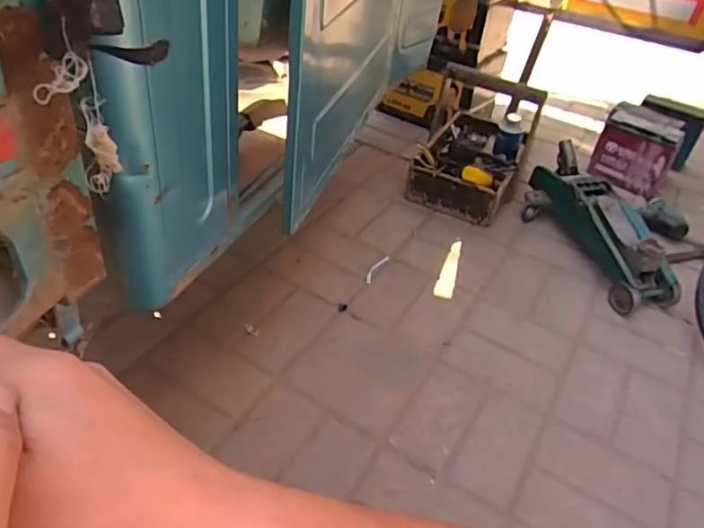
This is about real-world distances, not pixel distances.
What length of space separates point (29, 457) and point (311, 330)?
30.92 inches

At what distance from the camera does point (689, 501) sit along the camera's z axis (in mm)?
801

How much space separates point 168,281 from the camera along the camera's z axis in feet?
2.132

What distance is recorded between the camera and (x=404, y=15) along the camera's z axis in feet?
3.609

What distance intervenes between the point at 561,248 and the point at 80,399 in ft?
3.794

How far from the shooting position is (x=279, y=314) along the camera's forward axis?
0.996 meters

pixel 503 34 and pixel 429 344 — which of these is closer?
pixel 429 344

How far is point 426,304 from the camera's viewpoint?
105.4cm

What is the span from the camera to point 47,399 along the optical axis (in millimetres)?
194

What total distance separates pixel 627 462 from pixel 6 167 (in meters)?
0.880

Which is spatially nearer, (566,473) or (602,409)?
(566,473)

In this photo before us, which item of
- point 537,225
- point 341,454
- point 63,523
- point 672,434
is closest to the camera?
point 63,523

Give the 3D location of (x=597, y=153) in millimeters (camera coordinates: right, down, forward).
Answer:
(660, -298, 1465)

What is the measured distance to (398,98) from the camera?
1.585 meters

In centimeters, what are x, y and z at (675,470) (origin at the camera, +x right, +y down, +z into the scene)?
(48.8, 31.2, 82.2)

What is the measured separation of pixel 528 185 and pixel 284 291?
0.673m

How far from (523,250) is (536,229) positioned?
7.4 cm

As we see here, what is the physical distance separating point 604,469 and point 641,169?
85.6 cm

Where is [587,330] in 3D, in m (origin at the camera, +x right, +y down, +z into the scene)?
(0.449, 0.126, 1.038)

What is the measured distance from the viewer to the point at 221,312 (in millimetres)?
981

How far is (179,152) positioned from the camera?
580 millimetres

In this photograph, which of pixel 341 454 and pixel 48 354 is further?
pixel 341 454

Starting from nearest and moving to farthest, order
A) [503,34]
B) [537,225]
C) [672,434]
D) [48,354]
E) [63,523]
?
[63,523]
[48,354]
[672,434]
[537,225]
[503,34]
